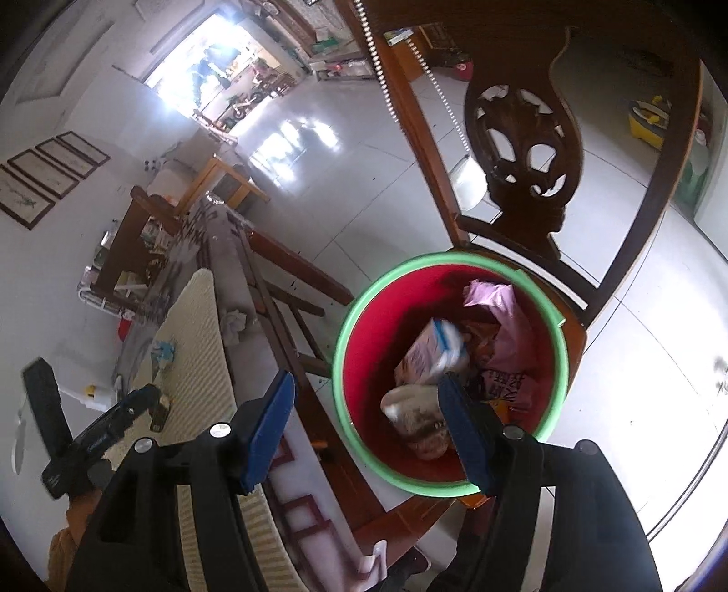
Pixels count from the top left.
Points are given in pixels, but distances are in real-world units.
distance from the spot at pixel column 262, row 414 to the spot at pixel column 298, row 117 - 3.376 m.
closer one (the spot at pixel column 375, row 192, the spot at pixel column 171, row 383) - The spot at pixel column 171, row 383.
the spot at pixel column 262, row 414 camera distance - 0.084 m.
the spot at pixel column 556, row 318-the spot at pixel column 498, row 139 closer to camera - The spot at pixel column 556, row 318.
